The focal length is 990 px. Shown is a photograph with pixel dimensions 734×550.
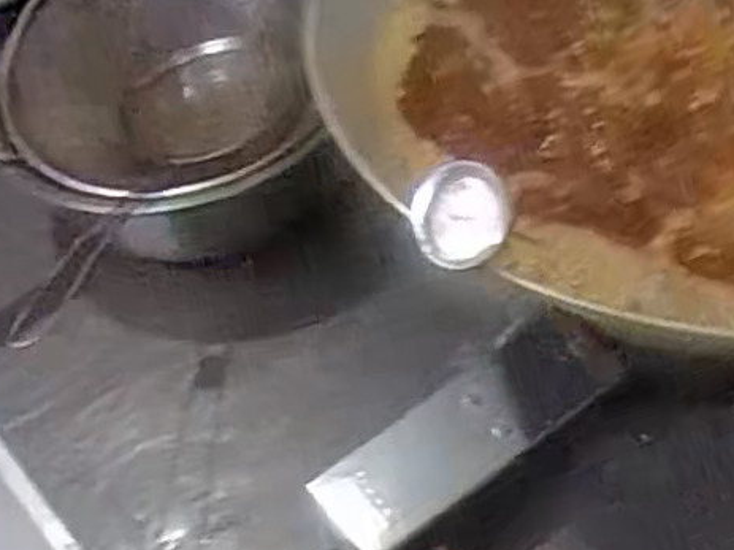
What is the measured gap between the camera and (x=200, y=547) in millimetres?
754

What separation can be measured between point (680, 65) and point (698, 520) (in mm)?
313

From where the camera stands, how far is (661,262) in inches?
21.91

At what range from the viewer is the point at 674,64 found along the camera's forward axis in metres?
0.638

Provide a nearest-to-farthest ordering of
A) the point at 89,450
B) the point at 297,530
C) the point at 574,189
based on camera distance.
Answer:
the point at 574,189 < the point at 297,530 < the point at 89,450

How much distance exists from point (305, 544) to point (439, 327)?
0.740 feet

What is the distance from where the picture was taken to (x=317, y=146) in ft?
2.620

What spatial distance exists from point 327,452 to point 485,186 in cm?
34.3

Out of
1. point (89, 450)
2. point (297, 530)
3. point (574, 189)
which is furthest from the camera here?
point (89, 450)

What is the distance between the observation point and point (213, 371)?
2.844 feet

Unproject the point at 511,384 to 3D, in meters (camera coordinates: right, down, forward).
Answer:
(0.107, 0.081, 0.726)

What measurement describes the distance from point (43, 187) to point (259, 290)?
0.608 ft

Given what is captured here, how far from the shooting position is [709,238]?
560 millimetres

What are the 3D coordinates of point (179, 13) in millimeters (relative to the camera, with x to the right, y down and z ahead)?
(-174, -244, 1014)

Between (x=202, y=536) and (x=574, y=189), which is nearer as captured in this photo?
(x=574, y=189)

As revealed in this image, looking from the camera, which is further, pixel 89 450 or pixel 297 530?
pixel 89 450

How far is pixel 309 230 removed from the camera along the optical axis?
848 mm

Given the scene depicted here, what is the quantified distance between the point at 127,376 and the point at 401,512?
30.8 cm

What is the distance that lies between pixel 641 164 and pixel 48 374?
53.6 cm

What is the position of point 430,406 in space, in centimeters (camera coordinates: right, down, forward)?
(4.8, 9.8, 73.6)

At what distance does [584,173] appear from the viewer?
60.1 cm

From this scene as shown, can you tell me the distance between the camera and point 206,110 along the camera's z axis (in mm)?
969
